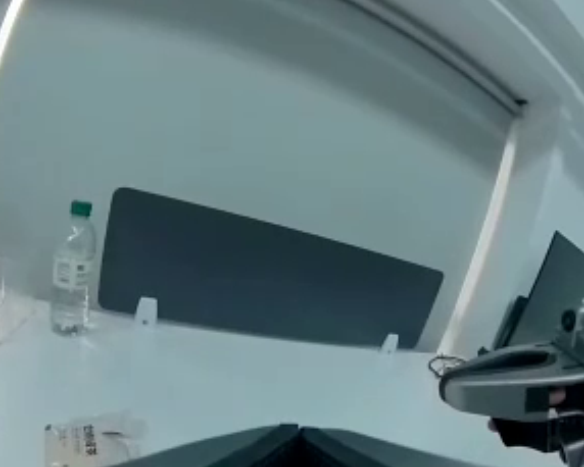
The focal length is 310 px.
[request] What's the distance to pixel [180, 139] from the camera position?
[reply] Around 80 centimetres
[request] What's the distance to pixel [380, 384] from the camera position?
[reply] Around 57 centimetres
[request] Distance from camera: which is greater, pixel [127, 31] or pixel [88, 204]?
[reply] Pixel [127, 31]
[request] How far from the camera would you say pixel [501, 192] is?
[reply] Around 113 centimetres
[request] Can you tell if pixel [101, 388] is more than 20 centimetres away from the camera?
[reply] Yes
[request] For this image, determine the depth of pixel [556, 74].
[reply] Around 89 centimetres
